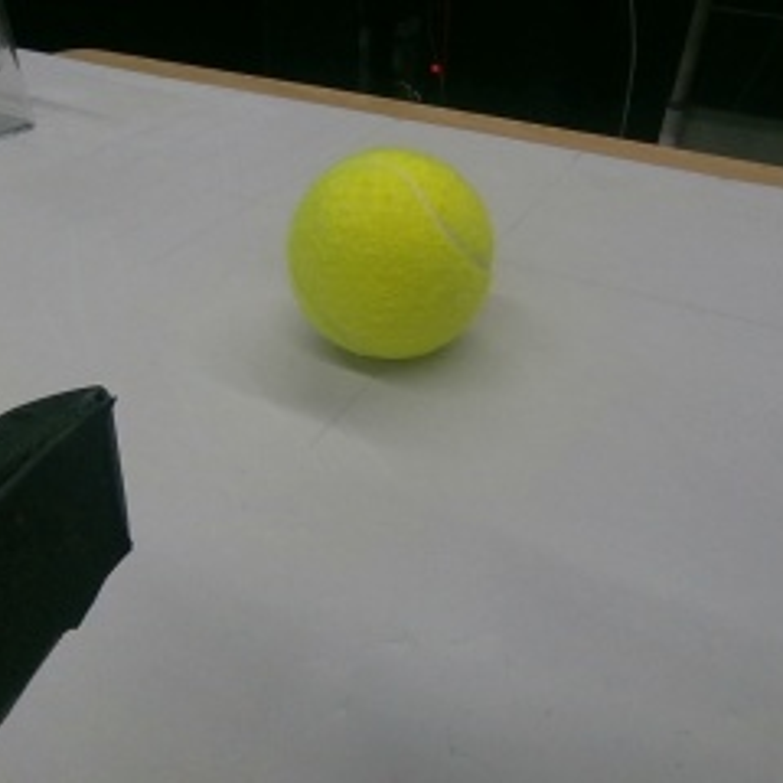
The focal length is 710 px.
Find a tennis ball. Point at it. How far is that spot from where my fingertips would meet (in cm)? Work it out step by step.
Where the fingertips would meet: at (466, 432), depth ≈ 11.2 cm
Tennis ball: at (389, 243), depth ≈ 19.9 cm
Ahead = object depth - fingertip depth = 19.9 - 11.2 = 8.7 cm
Right of the fingertips ≈ -1.4 cm
Down from the fingertips ≈ -4.8 cm
Straight-line distance = √(ahead² + right² + down²) = √(8.7² + (-1.4)² + (-4.8)²) = 10.0 cm
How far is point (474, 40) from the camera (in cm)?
161.4
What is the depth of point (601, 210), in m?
0.34
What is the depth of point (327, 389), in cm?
22.8
